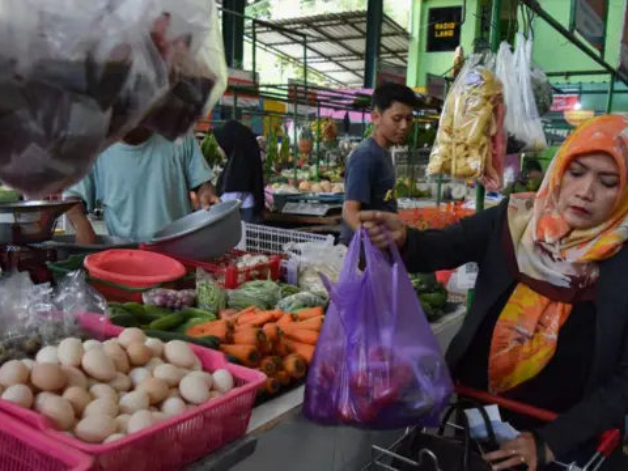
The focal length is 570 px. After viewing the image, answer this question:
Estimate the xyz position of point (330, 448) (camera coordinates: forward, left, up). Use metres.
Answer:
(2.09, -0.06, -0.77)

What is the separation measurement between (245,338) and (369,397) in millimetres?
534

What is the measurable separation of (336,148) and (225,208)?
9145mm

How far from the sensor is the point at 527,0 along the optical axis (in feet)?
8.13

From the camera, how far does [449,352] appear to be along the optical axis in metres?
1.95

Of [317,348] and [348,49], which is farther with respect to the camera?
[348,49]

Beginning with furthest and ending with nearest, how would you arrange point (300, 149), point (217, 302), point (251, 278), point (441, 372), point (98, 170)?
1. point (300, 149)
2. point (98, 170)
3. point (251, 278)
4. point (217, 302)
5. point (441, 372)

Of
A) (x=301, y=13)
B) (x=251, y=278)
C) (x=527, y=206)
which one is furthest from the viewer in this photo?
(x=301, y=13)

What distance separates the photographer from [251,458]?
1712mm

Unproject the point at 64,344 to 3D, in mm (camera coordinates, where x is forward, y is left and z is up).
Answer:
(1456, 636, -279)

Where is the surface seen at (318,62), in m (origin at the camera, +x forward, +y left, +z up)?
(24.61, -0.20, 7.45)

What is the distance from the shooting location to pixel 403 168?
895 cm

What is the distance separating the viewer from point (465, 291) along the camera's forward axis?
325cm

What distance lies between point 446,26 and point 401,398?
16.7 m

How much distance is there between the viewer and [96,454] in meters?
1.07

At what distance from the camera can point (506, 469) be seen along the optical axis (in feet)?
5.43

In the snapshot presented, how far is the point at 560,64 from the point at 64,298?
53.2ft

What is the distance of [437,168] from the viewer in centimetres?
263

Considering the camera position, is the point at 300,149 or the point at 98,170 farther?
the point at 300,149

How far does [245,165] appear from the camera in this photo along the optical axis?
18.5ft

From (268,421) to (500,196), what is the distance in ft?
20.4

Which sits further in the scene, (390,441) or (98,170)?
(98,170)

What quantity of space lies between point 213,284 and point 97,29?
1860 millimetres
